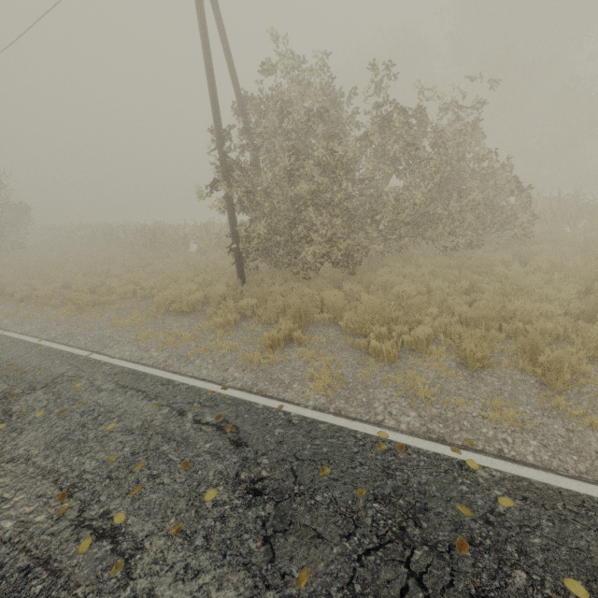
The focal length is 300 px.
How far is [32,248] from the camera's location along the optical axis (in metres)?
26.6

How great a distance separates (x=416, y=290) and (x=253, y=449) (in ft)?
21.3

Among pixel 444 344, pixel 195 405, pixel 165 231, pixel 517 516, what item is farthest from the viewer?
pixel 165 231

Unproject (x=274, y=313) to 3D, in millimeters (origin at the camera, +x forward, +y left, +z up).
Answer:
(8023, 664, -389)

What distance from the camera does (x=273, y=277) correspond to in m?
11.2

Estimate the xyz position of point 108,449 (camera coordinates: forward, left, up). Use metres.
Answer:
(4.32, 2.75, -2.18)

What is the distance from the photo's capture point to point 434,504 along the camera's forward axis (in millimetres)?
3197

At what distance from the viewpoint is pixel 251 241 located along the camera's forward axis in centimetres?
1044

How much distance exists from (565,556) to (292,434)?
9.78ft

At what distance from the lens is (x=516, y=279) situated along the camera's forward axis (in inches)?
324

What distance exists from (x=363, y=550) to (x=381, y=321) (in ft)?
16.0

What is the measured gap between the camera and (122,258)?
1756 centimetres

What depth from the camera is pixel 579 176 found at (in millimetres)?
26438

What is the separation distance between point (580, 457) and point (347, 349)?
12.5 feet

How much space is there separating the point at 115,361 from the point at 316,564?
6.05 m

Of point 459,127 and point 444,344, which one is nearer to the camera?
point 444,344

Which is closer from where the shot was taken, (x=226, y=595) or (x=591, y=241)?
(x=226, y=595)

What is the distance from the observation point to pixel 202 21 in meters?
8.16

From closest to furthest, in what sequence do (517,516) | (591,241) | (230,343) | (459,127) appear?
(517,516) → (230,343) → (459,127) → (591,241)

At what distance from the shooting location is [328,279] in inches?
406

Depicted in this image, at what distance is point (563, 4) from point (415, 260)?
29.0 m

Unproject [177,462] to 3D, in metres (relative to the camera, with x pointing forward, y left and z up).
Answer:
(4.00, 1.63, -2.19)

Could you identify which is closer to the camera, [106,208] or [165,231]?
[165,231]
